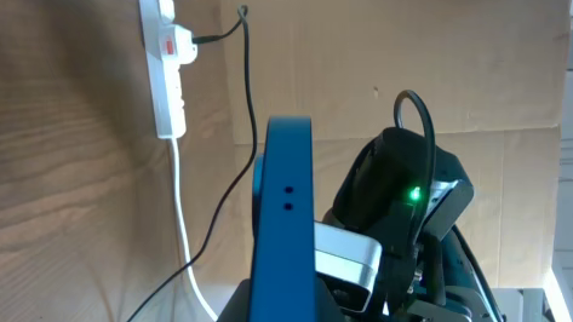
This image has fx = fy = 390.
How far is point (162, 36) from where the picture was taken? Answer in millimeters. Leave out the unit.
506
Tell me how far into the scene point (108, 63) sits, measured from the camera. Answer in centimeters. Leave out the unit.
42.9
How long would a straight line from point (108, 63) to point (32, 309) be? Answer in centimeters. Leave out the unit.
26.0
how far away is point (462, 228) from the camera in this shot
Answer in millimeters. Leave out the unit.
991
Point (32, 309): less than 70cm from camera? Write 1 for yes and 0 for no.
1
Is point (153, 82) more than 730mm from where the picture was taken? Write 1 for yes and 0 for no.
0
